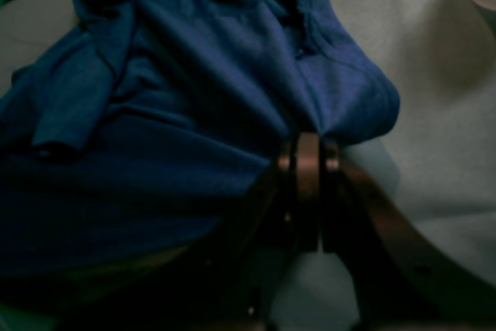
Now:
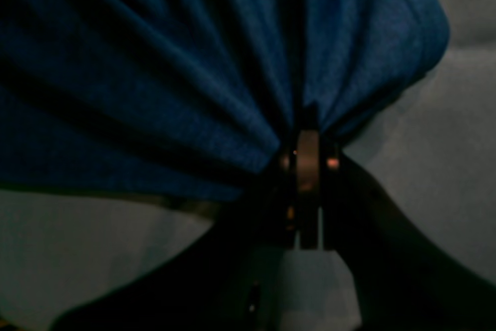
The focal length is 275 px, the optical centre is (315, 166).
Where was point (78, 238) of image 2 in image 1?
out of view
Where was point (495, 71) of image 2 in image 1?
hidden
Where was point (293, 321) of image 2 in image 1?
out of view
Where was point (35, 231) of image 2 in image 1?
out of view
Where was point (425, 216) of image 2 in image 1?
out of view
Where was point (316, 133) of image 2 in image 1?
on the gripper
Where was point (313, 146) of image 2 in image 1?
on the gripper
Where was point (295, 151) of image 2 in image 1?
on the gripper
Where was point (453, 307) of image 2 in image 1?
on the gripper
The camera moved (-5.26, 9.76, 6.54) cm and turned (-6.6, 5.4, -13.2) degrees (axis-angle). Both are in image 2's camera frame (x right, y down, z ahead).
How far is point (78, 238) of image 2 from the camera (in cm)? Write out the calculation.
Match in image 1: out of view, so can't triangulate
Estimated depth ≈ 13.3 cm
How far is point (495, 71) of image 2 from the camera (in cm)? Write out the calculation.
Match in image 1: hidden, so can't triangulate
Estimated depth ≈ 14.9 cm
